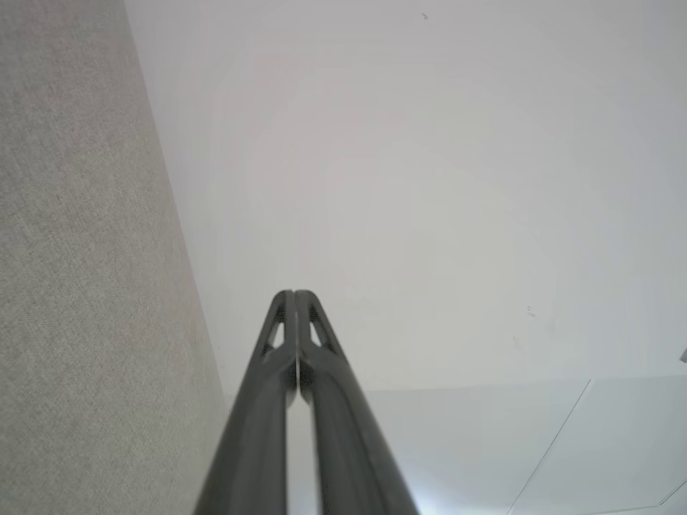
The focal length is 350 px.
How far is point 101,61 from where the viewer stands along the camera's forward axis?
0.22 m

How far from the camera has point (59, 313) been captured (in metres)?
0.17

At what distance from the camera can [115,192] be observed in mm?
228

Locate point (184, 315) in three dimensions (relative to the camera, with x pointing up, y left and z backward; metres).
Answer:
(-0.057, 0.155, -0.330)

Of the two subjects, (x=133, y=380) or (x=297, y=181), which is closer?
(x=133, y=380)

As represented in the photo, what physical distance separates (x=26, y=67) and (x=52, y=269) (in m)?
0.11

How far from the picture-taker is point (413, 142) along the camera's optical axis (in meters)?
0.49

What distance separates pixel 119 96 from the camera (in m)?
0.24

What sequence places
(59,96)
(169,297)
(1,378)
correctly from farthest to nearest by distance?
(169,297), (59,96), (1,378)

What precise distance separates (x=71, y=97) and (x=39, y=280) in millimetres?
115

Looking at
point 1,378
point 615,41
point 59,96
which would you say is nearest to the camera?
point 1,378

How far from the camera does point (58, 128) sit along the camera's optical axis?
177mm

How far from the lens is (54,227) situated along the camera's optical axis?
17.1cm

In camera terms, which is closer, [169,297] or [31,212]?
[31,212]

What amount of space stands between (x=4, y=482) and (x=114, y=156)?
200 mm

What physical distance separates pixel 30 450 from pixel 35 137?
0.16 metres

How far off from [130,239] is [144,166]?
7.2 cm

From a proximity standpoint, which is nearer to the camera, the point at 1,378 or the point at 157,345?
the point at 1,378

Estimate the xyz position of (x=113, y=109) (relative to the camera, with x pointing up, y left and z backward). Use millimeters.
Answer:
(110, 169, -234)

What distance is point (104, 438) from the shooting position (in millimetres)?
198

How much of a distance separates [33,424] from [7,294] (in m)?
0.07

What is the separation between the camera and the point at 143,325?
251 mm

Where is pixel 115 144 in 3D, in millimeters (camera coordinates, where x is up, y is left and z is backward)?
(83, 166, -233)
